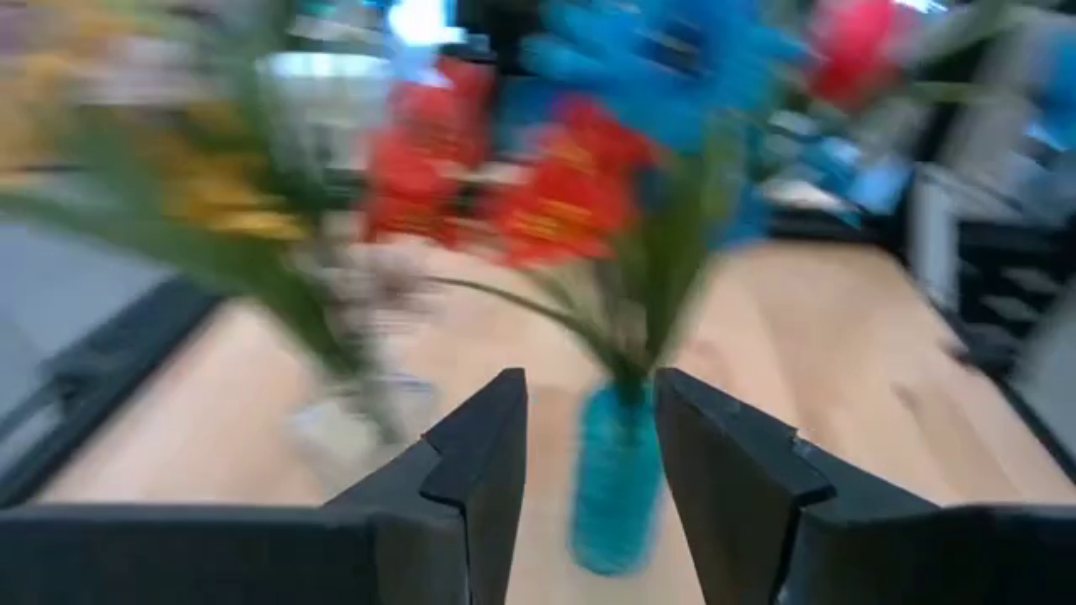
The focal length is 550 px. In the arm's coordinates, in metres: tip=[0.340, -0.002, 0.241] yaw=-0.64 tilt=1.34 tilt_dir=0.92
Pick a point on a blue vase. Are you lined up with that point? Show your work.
Blue vase: at (614, 479)
Spot straight below the gripper: below the image
Error right in the image ≈ 0.031 m
Error up in the image ≈ 0.105 m
Image right, in the arm's axes = (cos(yaw), sin(yaw)) = (cos(-0.64), sin(-0.64)) = (0.802, -0.597)
Image up, in the arm's axes = (-sin(yaw), cos(yaw)) = (0.597, 0.802)
Move = error right * image right + error up * image up = 0.031 * (0.802, -0.597) + 0.105 * (0.597, 0.802) = (0.088, 0.066) m
Target = tip + move = (0.340, -0.002) + (0.088, 0.066) = (0.428, 0.064) m
Length of the move = sqrt(0.088^2 + 0.066^2) = 0.110 m
Lined up (within 0.02 m)? 0.110 >= 0.02, so no
